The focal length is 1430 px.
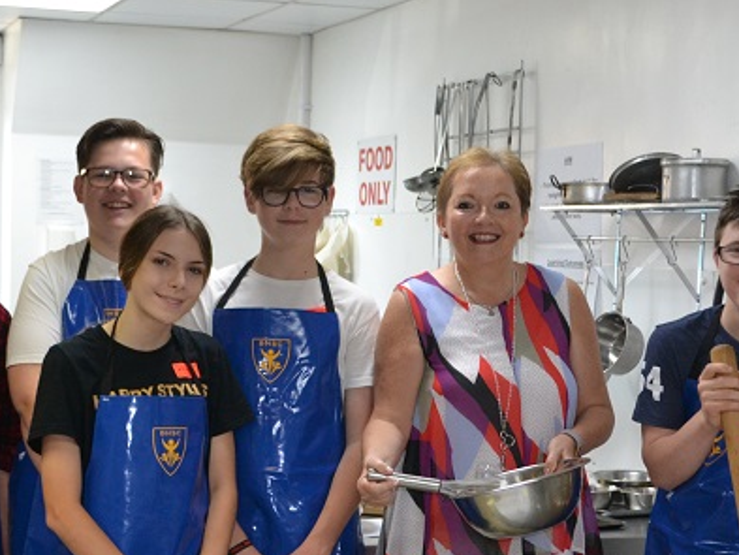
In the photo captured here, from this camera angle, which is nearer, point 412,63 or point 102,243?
point 102,243

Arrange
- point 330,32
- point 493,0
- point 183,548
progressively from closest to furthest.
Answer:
point 183,548, point 493,0, point 330,32

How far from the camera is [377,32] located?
229 inches

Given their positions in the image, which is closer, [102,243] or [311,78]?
[102,243]

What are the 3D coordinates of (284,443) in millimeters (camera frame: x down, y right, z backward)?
(257, -132, -2221)

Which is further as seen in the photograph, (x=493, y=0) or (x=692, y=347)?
(x=493, y=0)

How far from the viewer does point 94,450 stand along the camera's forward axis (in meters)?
2.06

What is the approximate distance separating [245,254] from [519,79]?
95.0 inches

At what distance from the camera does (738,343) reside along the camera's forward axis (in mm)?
2320

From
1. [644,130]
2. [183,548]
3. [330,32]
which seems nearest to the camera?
[183,548]

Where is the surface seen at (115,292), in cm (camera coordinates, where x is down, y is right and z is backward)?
(2, -42, -236)

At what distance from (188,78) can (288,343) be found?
443cm

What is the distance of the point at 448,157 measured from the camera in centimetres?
517

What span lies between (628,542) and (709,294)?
0.97 metres

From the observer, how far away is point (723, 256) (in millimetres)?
2273

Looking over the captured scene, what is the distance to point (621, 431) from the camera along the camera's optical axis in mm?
4197

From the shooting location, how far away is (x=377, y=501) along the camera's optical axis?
2.09m

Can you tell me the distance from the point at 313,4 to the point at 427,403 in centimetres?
369

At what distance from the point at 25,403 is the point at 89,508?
268mm

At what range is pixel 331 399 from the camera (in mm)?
2261

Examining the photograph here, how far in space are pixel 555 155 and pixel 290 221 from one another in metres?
2.44

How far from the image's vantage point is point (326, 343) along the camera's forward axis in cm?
225

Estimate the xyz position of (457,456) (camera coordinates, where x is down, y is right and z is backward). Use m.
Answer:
(0.28, 0.14, -2.23)
